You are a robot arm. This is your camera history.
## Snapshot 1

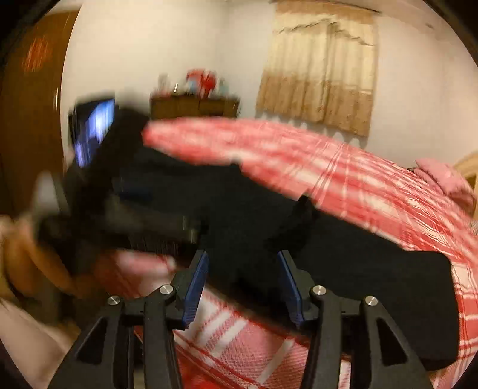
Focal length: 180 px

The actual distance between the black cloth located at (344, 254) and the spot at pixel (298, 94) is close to 238.6 cm.
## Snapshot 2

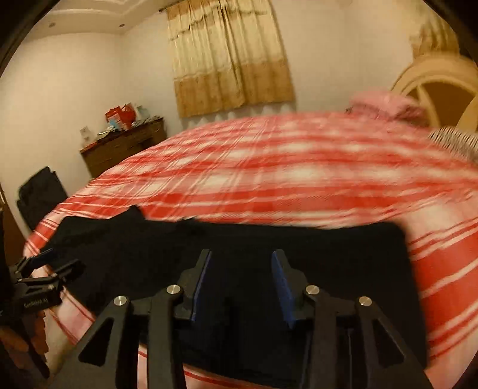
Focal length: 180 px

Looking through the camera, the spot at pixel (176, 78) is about 195.4 cm away.
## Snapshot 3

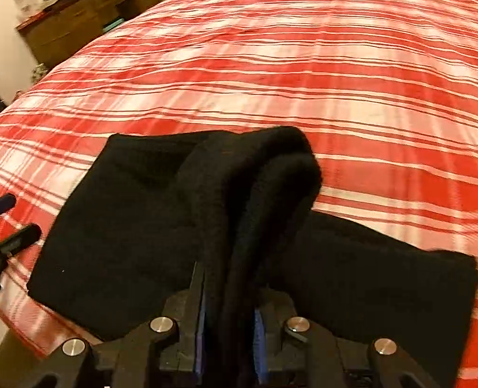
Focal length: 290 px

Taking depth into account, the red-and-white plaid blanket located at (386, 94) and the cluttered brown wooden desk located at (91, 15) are 208.5 cm apart.
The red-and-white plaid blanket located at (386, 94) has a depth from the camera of 30.4 cm.
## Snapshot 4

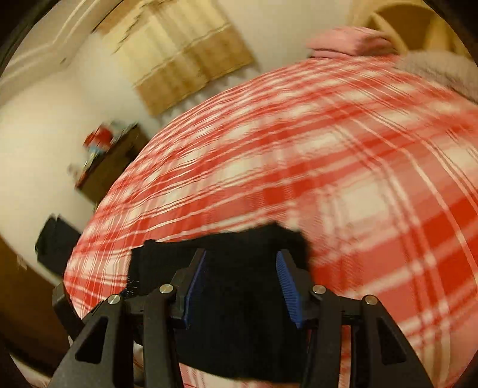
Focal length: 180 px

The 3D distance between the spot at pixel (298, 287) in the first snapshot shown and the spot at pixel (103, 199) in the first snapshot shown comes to 12.9 cm.
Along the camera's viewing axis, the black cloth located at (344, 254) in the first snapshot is 16.3 cm out.
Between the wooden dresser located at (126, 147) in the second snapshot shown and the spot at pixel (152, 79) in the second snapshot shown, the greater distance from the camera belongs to the spot at pixel (152, 79) in the second snapshot shown.
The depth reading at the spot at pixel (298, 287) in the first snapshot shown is 7.5 cm.
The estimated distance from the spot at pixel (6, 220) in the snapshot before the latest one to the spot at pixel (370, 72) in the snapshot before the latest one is 54.5 cm.
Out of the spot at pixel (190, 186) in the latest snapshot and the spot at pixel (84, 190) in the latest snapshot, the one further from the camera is the spot at pixel (84, 190) in the latest snapshot.
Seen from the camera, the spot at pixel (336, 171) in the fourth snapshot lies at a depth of 21.7 cm.
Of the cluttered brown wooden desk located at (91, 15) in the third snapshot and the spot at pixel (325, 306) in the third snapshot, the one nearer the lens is the spot at pixel (325, 306) in the third snapshot.
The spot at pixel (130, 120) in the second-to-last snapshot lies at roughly 37.2 cm from the camera.
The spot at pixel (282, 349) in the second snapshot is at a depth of 9.3 cm.
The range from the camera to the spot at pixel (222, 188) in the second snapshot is 32.0 cm.
